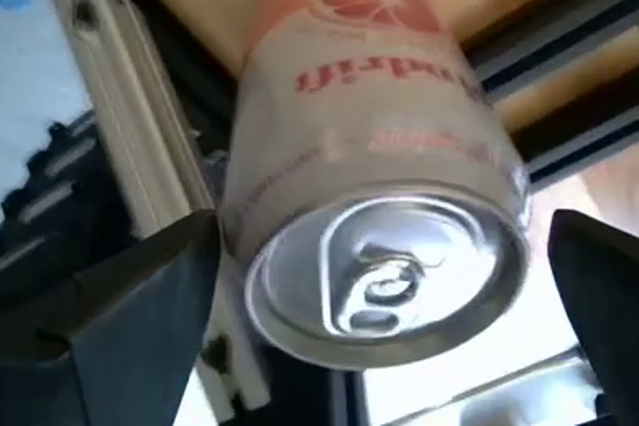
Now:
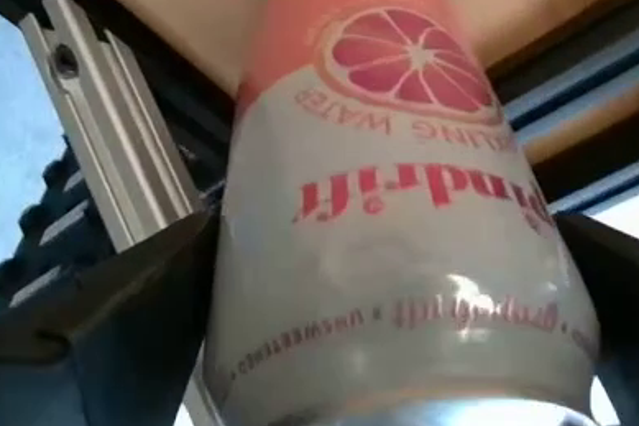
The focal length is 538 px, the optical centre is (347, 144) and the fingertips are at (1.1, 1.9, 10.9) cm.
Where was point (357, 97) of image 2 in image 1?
[339, 23]
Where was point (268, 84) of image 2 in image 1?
[272, 24]
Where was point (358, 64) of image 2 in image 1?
[341, 5]
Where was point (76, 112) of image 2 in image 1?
[95, 61]
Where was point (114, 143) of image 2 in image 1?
[130, 97]
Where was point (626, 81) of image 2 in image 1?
[564, 61]
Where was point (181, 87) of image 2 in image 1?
[187, 59]
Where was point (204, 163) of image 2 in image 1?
[206, 137]
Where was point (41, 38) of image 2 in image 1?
out of view
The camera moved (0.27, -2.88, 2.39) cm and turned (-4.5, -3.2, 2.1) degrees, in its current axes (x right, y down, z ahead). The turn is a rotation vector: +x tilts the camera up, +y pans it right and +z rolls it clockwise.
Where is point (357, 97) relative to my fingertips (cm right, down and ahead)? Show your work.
Match in image 1: (339, 23)
Lens distortion: small
Without the rotation = (339, 23) rotated by (4.5, 3.2, -2.1) degrees = (364, -23)
Disparity in y = -23 − 97 = -120 px
Pixels from centre = -23 − 144 = -167 px
Depth = (focal length × move down − pixels from centre × move ahead) / disparity = (538 × (-2.88) − (-167) × 2.39) / (-120) = (-1549.44 − (-399.13)) / (-120) = -1150.31 / (-120) = 9.6 cm
Right of the camera = (x − centre x) × depth / focal length = (357 − 347) × 9.6 / 538 = 0.2 cm
Down from the camera = (y − centre y) × depth / focal length = (97 − 144) × 9.6 / 538 = -0.8 cm
From the fingertips = (right, down, depth) − fingertips = (0.2, -0.8, 9.6) − (1.1, 1.9, 10.9) = (-0.9, -2.7, -1.3) cm
Between the fingers? no
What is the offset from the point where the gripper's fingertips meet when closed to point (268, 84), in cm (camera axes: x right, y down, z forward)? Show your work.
Match in image 1: (272, 24)
Lens distortion: small
Without the rotation = (272, 24) rotated by (4.5, 3.2, -2.1) degrees = (296, -18)
Disparity in y = -18 − 84 = -102 px
Pixels from centre = -18 − 144 = -162 px
Depth = (focal length × move down − pixels from centre × move ahead) / disparity = (538 × (-2.88) − (-162) × 2.39) / (-102) = (-1549.44 − (-387.18)) / (-102) = -1162.26 / (-102) = 11.4 cm
Right of the camera = (x − centre x) × depth / focal length = (268 − 347) × 11.4 / 538 = -1.7 cm
Down from the camera = (y − centre y) × depth / focal length = (84 − 144) × 11.4 / 538 = -1.3 cm
From the fingertips = (right, down, depth) − fingertips = (-1.7, -1.3, 11.4) − (1.1, 1.9, 10.9) = (-2.8, -3.2, 0.5) cm
Between the fingers? no
